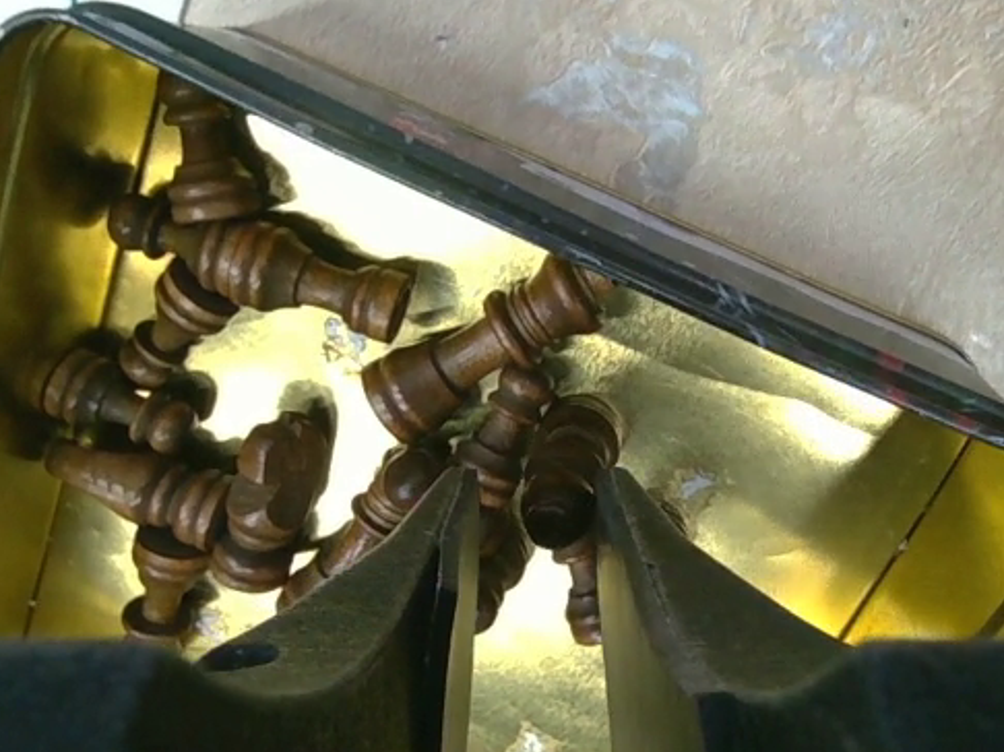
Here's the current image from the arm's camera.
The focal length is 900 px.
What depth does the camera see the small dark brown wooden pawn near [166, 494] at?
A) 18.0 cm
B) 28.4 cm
A
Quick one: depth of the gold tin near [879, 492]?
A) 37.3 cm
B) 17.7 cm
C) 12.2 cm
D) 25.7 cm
B
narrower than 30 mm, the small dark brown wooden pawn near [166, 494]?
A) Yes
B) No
A
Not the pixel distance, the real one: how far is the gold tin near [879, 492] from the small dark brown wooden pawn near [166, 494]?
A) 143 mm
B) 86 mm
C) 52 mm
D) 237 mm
A
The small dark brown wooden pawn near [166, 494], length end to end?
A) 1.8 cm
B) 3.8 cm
B
